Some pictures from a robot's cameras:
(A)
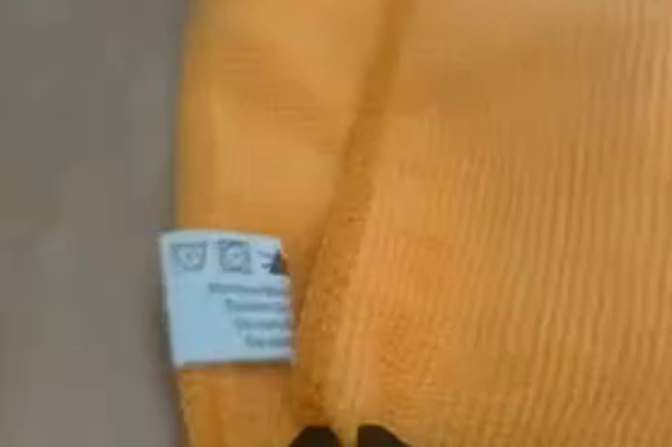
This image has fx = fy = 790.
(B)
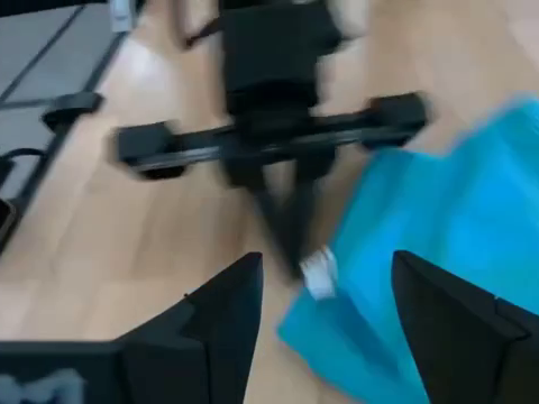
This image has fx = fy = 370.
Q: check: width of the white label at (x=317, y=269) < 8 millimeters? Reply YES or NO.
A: NO
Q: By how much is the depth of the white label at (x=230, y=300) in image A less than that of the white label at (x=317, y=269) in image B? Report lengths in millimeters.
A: 91 millimeters
